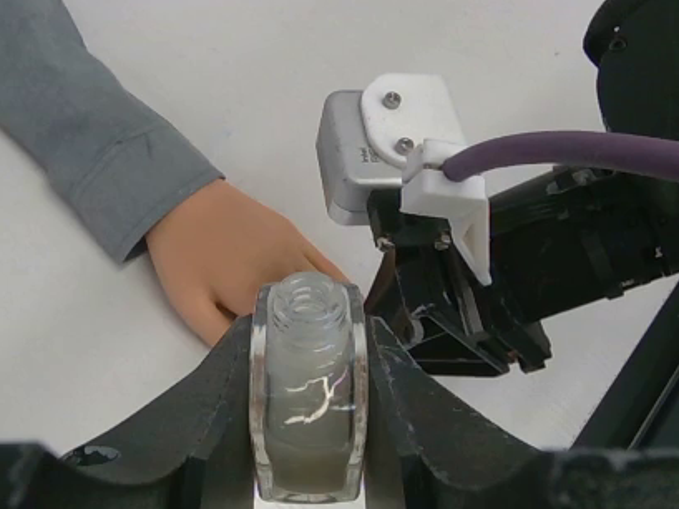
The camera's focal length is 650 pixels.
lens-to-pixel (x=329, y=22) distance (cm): 49.7
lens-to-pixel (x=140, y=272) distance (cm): 38.5
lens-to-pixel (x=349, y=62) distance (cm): 48.7
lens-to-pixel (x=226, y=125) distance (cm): 44.0
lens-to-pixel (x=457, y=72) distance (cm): 50.8
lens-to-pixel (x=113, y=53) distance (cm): 44.0
